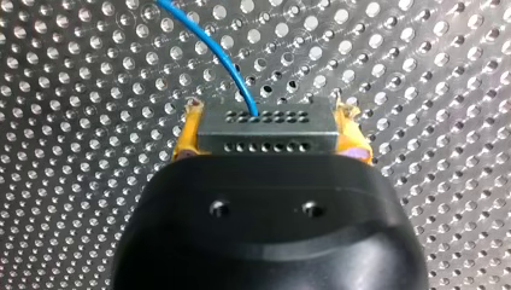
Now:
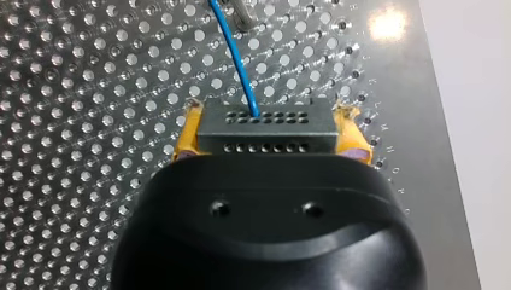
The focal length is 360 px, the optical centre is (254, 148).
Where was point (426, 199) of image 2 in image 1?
out of view
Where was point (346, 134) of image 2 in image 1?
moved
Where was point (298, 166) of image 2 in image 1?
on the gripper
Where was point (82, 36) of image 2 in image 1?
out of view
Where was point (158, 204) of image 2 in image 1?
on the gripper
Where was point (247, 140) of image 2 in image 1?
moved
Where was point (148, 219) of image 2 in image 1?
on the gripper
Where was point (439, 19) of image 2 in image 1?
out of view
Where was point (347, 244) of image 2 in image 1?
on the gripper
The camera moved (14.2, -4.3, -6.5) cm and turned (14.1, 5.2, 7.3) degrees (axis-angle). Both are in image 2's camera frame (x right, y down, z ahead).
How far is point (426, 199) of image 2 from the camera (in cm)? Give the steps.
Same point in image 1: out of view, so can't triangulate
Depth by eye ≈ 32.1 cm
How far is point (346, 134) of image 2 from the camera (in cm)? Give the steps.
Same point in image 1: it moved, so can't triangulate
Depth by eye ≈ 12.2 cm
